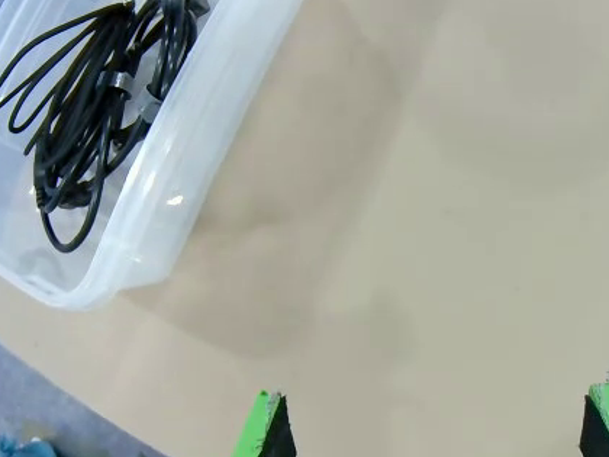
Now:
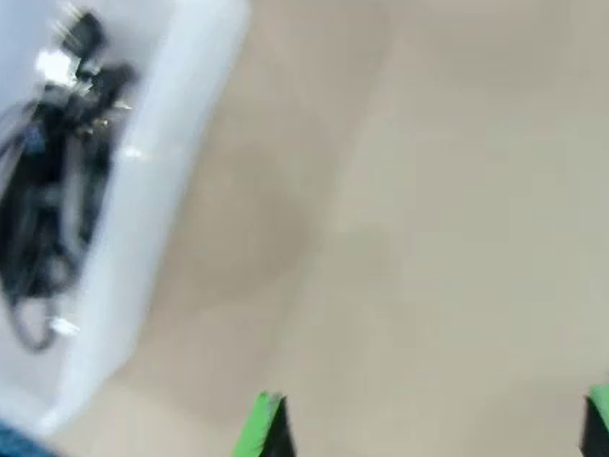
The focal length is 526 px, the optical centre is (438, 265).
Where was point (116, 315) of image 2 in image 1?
[163, 210]
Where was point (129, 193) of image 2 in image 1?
[205, 63]
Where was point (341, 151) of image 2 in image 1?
[405, 79]
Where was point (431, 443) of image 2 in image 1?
[488, 382]
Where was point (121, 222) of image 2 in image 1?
[191, 90]
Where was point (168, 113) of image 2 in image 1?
[251, 5]
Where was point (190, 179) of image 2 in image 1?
[251, 104]
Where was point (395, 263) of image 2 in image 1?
[455, 184]
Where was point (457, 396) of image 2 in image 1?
[518, 328]
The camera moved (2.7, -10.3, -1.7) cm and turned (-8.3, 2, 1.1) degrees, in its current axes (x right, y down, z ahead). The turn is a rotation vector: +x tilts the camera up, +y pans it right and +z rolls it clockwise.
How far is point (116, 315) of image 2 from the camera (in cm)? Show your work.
Same point in image 1: (163, 210)
Lens distortion: too large to triangulate
Estimated depth ≈ 29.3 cm
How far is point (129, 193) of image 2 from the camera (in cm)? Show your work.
Same point in image 1: (205, 63)
Lens distortion: too large to triangulate
Estimated depth ≈ 24.6 cm
